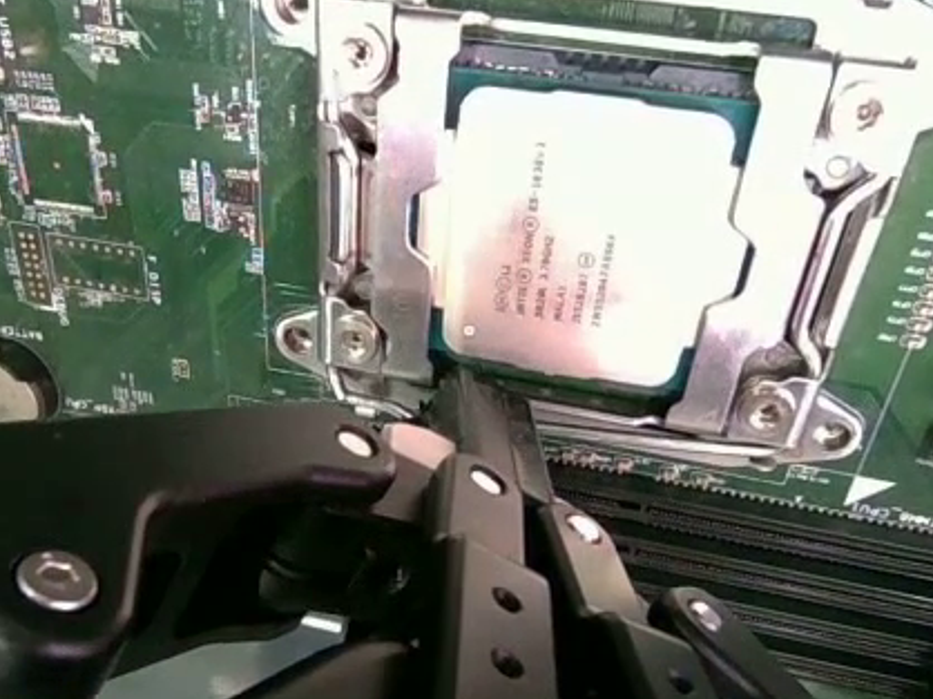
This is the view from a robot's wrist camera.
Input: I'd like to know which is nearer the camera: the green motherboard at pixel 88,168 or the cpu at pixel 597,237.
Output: Of the green motherboard at pixel 88,168 and the cpu at pixel 597,237, nearest the camera position is the cpu.
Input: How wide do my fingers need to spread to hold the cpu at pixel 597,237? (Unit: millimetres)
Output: Width-wise, the cpu at pixel 597,237 comes in at 44 millimetres.
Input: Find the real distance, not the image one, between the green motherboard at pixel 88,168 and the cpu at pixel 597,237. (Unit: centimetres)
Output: The vector from the green motherboard at pixel 88,168 to the cpu at pixel 597,237 has a length of 9.1 centimetres.
